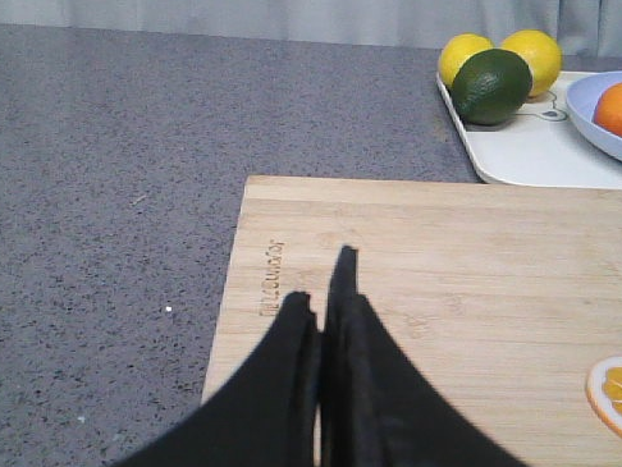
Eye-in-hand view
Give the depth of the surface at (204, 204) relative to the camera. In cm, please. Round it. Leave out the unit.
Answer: 46
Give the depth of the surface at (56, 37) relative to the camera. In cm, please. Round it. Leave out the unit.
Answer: 75
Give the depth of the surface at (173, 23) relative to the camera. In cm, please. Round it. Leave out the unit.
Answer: 78
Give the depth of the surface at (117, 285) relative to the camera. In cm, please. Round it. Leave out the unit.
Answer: 38
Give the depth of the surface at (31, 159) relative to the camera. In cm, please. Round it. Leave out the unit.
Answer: 50
